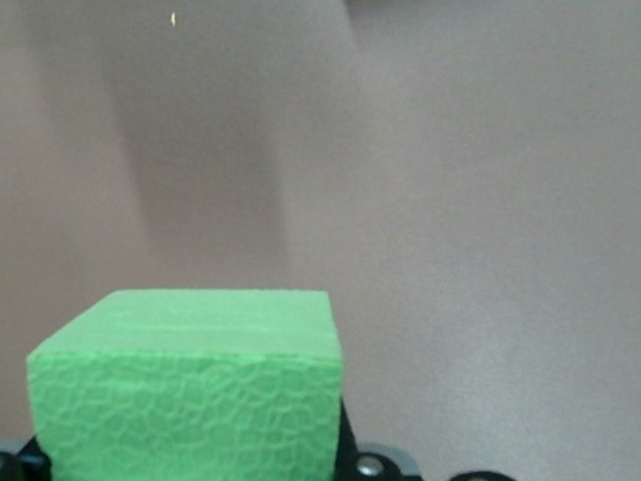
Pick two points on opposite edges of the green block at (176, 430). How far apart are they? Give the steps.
Physical size ≈ 5.9 cm
Edges: (35, 430), (337, 430)
Size in the image = 337 − 35 = 302 px
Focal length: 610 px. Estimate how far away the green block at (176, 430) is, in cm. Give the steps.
Distance = focal length × physical size / size in the image = 610 × 5.9 / 302 = 11.9 cm
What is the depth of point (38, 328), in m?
0.310
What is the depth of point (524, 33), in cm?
25.4
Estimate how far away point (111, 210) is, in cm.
29.7
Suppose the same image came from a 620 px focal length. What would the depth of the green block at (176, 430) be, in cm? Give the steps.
Distance = focal length × physical size / size in the image = 620 × 5.9 / 302 = 12.1 cm
